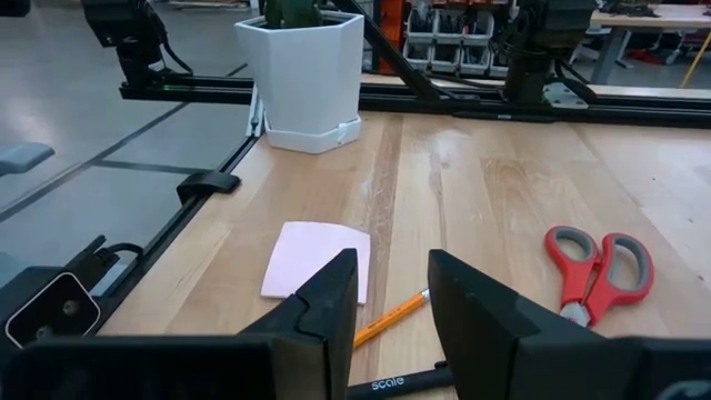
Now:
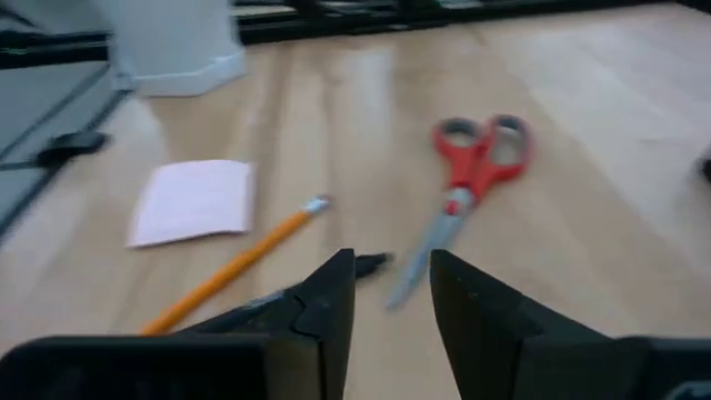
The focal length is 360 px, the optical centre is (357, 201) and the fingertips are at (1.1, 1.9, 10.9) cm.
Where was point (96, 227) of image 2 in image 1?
[228, 269]
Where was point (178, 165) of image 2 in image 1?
[302, 222]
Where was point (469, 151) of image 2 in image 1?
[584, 267]
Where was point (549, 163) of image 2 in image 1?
[669, 295]
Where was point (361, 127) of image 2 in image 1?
[470, 216]
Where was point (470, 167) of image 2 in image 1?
[585, 283]
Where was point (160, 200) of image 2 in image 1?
[288, 256]
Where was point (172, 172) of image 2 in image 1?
[297, 229]
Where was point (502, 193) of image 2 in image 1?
[620, 319]
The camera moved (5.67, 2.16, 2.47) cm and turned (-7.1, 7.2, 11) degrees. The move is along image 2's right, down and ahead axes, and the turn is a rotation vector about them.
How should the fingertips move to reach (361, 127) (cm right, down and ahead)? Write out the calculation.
Same point in image 1: (470, 216)
Lens distortion: small
Corrected for the turn = (470, 216) rotated by (7.1, -7.2, -11) degrees = (419, 155)
Parallax in x = 419 - 361 = 58 px
Pixels from centre = 419 - 357 = 62 px
Depth = (focal length · move right - pixels from centre · move ahead) / parallax = (360 · 5.67 - 62 · 2.47) / 58 = (2041.2 - 153.14) / 58 = 1888.06 / 58 = 32.6 cm
Right of the camera = (x - centre x) · depth / focal length = (361 - 357) · 32.6 / 360 = 0.4 cm
Down from the camera = (y - centre y) · depth / focal length = (127 - 201) · 32.6 / 360 = -6.7 cm
Offset = (right, down, depth) - fingertips = (0.4, -6.7, 32.6) - (1.1, 1.9, 10.9) = (-0.7, -8.6, 21.7) cm
If I closed now, would that point be between the fingertips? no
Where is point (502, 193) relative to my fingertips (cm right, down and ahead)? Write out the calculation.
Same point in image 1: (620, 319)
Lens distortion: small
Corrected for the turn = (620, 319) rotated by (7.1, -7.2, -11) degrees = (563, 222)
Parallax in x = 563 - 502 = 61 px
Pixels from centre = 563 - 357 = 206 px
Depth = (focal length · move right - pixels from centre · move ahead) / parallax = (360 · 5.67 - 206 · 2.47) / 61 = (2041.2 - 508.82) / 61 = 1532.38 / 61 = 25.1 cm
Right of the camera = (x - centre x) · depth / focal length = (502 - 357) · 25.1 / 360 = 10.1 cm
Down from the camera = (y - centre y) · depth / focal length = (193 - 201) · 25.1 / 360 = -0.6 cm
Offset = (right, down, depth) - fingertips = (10.1, -0.6, 25.1) - (1.1, 1.9, 10.9) = (9.0, -2.5, 14.2) cm
If I closed now, would that point be between the fingertips? no
